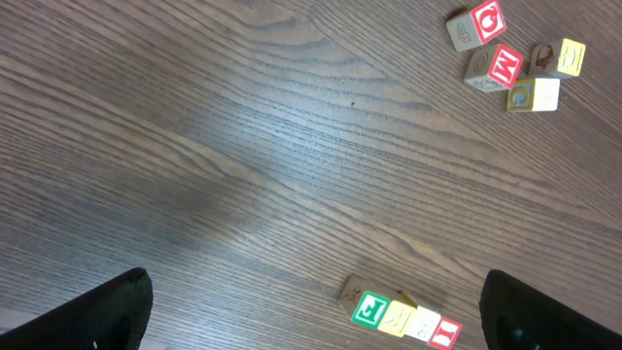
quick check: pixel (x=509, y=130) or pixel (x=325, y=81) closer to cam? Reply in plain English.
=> Pixel (x=325, y=81) is in front.
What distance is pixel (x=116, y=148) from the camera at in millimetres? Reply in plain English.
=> The camera is 224mm from pixel (x=116, y=148).
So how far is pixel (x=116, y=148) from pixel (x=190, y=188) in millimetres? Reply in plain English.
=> About 58mm apart.
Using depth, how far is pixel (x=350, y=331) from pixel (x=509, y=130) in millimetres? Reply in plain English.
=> That's roughly 261mm.
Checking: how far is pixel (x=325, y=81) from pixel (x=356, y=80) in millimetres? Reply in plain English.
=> That's roughly 28mm.
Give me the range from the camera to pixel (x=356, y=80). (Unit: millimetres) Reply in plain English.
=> It's roughly 270mm from the lens.
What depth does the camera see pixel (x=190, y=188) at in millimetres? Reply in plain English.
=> About 243mm from the camera.
